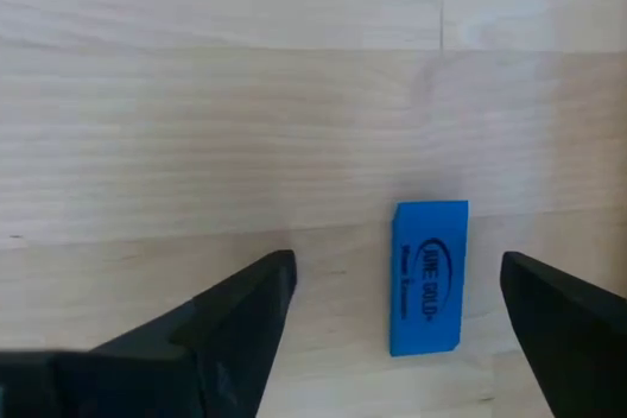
Query: How far off is the small blue eraser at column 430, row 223 from the hand's fingertips?
Result: 1.6 cm
